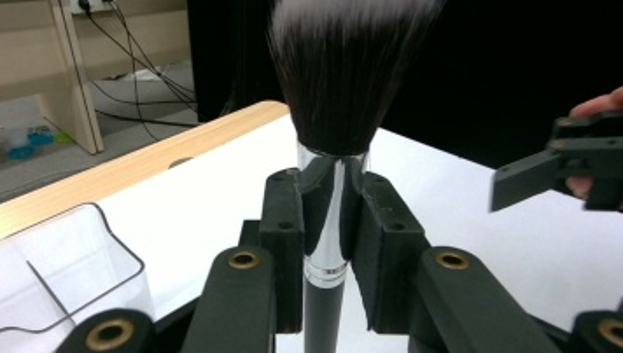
Report the depth value at the spot at pixel (130, 48). Roughly is fine. 1.6 m
Which is nearer in depth, the spot at pixel (119, 83) or the spot at pixel (62, 65)? The spot at pixel (62, 65)
Does the spot at pixel (487, 179) or the spot at pixel (497, 268) sit farther from the camera? The spot at pixel (487, 179)
Tell me how far it is between the spot at pixel (119, 83) and the spot at pixel (497, 268). Roughly is fine. 2.4 m
What's the depth to the spot at pixel (161, 138)? Roughly is fine. 1.8 m
Tell me the distance between the spot at pixel (130, 48) and the spot at pixel (161, 138). Roughly is fine. 0.4 m
